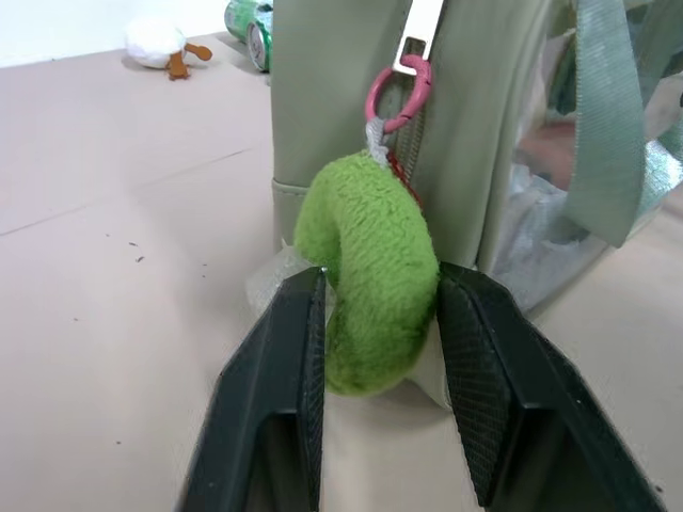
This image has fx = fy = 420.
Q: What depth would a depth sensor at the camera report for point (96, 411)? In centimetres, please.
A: 15.5 centimetres
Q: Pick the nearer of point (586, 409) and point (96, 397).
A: point (586, 409)
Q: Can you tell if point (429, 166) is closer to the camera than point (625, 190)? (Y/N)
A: Y
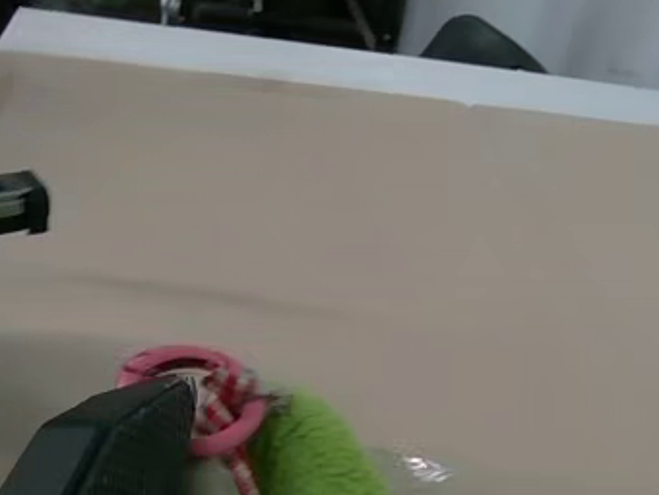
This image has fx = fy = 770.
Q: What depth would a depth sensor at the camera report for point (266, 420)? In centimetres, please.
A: 11.9 centimetres
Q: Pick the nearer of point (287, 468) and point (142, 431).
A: point (142, 431)
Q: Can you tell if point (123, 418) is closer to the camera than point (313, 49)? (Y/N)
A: Y
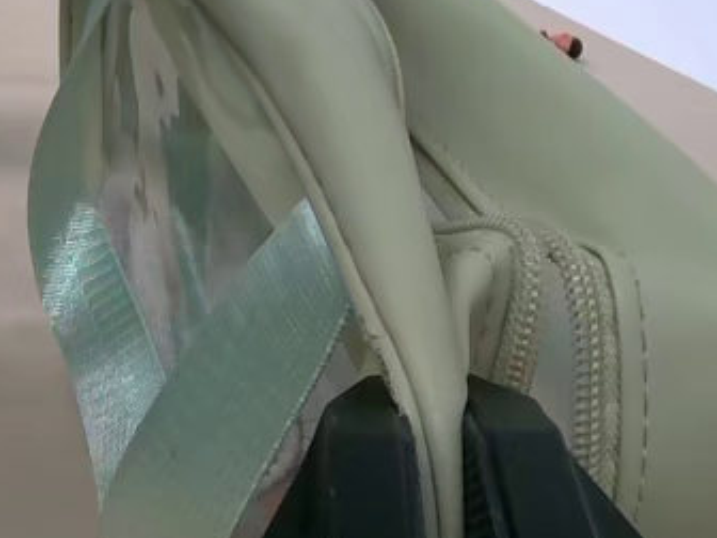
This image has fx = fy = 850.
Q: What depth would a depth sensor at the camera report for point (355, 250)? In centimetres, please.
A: 9.7 centimetres
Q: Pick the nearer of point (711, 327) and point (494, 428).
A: point (494, 428)
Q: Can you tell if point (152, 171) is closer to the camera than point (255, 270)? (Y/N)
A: N
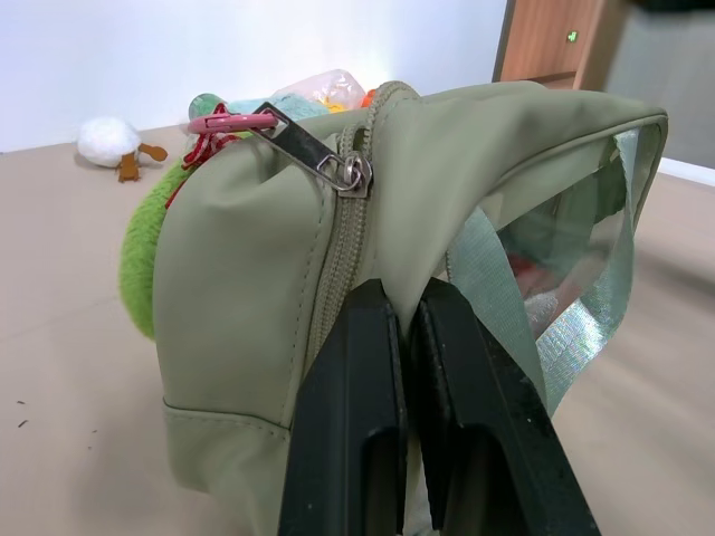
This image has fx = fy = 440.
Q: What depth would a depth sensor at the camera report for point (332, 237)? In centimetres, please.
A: 10.8 centimetres
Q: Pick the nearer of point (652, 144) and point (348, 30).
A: point (652, 144)
